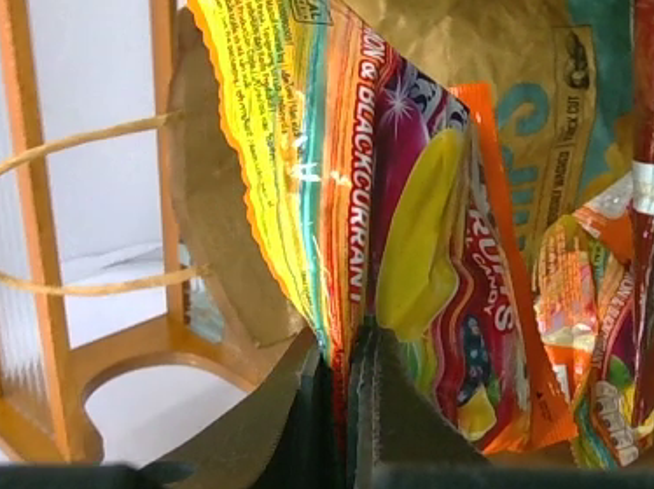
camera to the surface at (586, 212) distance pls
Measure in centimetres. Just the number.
30.0
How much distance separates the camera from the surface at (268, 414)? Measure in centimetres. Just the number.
9.5
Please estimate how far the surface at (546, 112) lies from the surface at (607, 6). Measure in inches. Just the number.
2.2
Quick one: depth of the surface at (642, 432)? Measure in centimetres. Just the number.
28.8
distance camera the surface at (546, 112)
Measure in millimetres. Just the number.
289
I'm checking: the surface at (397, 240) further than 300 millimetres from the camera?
No
